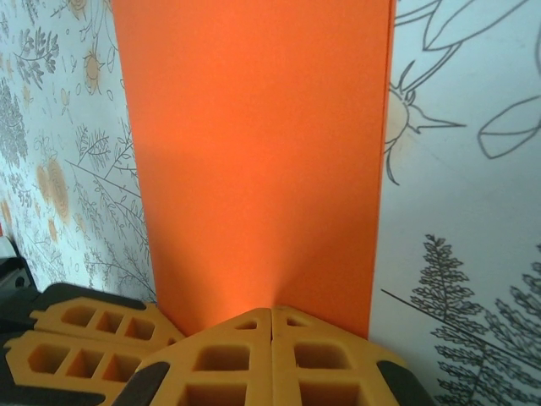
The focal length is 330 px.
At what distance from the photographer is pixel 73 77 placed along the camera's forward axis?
0.560 feet

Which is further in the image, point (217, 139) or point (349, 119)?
point (217, 139)

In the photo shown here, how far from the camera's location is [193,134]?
0.10 metres

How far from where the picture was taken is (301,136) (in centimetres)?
7.6

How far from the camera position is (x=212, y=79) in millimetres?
93

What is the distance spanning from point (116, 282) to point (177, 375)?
14.4 cm

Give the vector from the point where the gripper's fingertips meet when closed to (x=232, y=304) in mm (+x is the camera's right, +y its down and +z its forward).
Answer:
(-13, -1, 14)

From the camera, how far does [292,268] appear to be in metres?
0.09

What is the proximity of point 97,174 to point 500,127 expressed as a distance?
176 millimetres

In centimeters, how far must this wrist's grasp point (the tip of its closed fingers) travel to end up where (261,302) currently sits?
0.7

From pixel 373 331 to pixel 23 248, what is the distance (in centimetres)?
46.7

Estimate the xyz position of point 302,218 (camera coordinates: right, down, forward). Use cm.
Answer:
(0.7, 0.4, 8.0)

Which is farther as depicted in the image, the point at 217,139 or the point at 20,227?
the point at 20,227

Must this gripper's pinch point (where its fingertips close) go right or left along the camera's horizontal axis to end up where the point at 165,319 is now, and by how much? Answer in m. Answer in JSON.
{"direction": "left", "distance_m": 0.045}

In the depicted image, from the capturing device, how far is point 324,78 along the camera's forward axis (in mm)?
69

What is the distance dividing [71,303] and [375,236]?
0.12 metres

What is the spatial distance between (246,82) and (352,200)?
41mm

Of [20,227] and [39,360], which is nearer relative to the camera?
[39,360]

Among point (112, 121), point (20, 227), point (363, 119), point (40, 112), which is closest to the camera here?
point (363, 119)

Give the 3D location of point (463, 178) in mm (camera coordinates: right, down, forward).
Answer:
(32, -4, 55)

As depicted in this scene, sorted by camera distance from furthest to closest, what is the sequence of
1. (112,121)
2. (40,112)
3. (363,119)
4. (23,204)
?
(23,204), (40,112), (112,121), (363,119)

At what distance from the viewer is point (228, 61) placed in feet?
0.29

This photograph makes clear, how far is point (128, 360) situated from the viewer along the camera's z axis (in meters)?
0.12

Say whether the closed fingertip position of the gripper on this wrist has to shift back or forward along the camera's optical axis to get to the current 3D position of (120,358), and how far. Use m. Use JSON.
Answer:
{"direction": "forward", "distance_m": 0.021}

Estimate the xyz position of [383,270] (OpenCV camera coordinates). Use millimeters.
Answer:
(23, 14, 68)

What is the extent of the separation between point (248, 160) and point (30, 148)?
0.27 meters

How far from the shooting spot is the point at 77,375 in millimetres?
108
